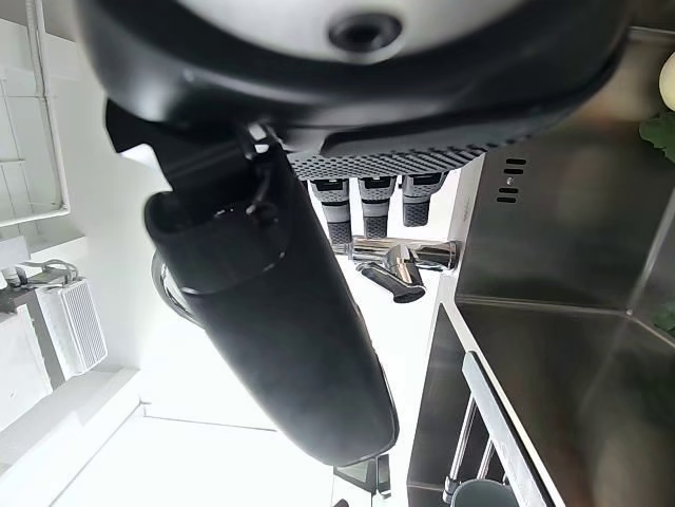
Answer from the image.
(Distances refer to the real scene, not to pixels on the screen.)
- how far away is the spot at pixel (x=442, y=181) from the spot at pixel (x=600, y=193)
- It comes to 27.3 cm.
- What's the distance to the spot at pixel (x=252, y=350) from the camera position?
- The spot at pixel (x=252, y=350) sits about 6.4 cm away.
- How much distance lies between the spot at pixel (x=306, y=114) and the spot at pixel (x=252, y=350), point to point?
- They're about 4.5 cm apart.
- Estimate how far the spot at pixel (x=573, y=310) lies from the spot at pixel (x=308, y=437) in the physical scene.
- Somewhere around 39.3 cm.
- Which is further into the scene, the spot at pixel (x=308, y=437) or the spot at pixel (x=442, y=181)?
- The spot at pixel (x=442, y=181) is more distant.
- distance camera the spot at pixel (x=600, y=193)
- About 31.4 cm from the camera.
